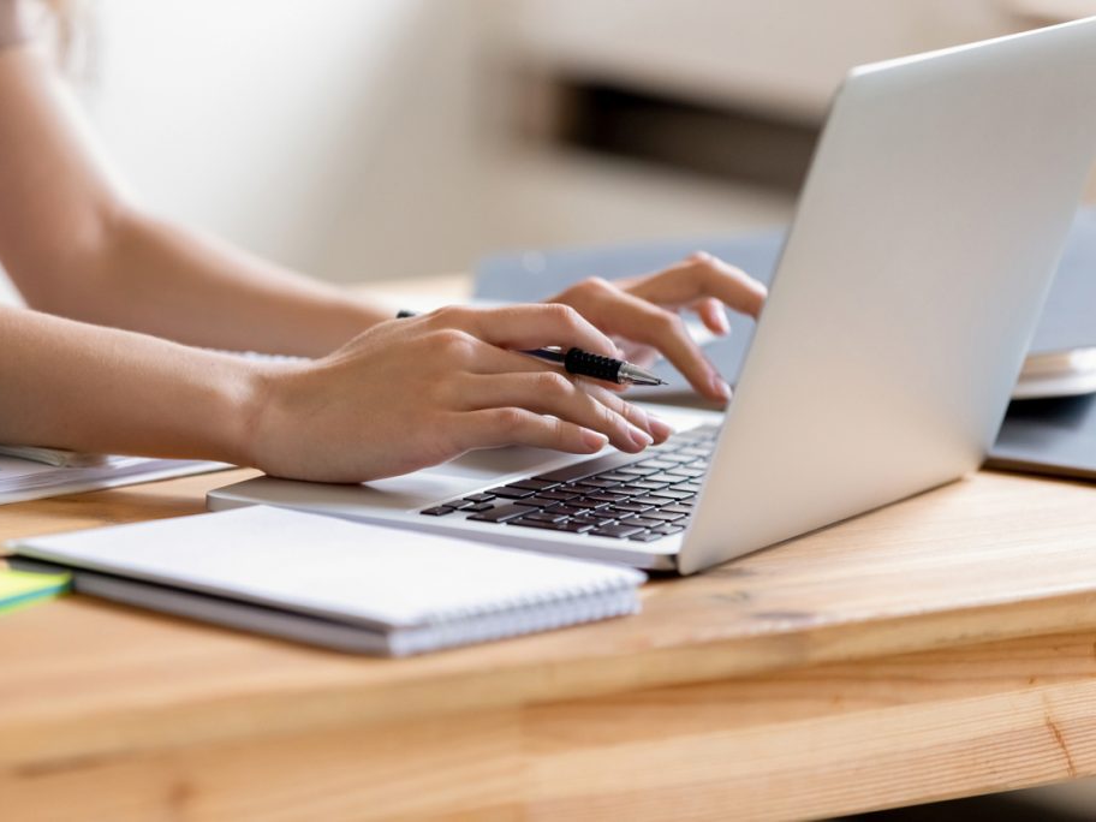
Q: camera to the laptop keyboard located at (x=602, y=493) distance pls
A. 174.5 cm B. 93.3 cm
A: B. 93.3 cm
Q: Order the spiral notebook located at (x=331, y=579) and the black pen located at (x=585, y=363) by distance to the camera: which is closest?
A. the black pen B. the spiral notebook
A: B. the spiral notebook
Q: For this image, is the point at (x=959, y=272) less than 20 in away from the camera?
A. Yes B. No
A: B. No
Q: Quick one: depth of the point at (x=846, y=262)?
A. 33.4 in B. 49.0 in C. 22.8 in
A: A. 33.4 in
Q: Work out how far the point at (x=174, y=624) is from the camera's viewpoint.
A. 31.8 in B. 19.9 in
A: A. 31.8 in
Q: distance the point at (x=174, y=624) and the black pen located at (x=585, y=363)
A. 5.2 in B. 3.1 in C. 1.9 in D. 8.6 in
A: D. 8.6 in
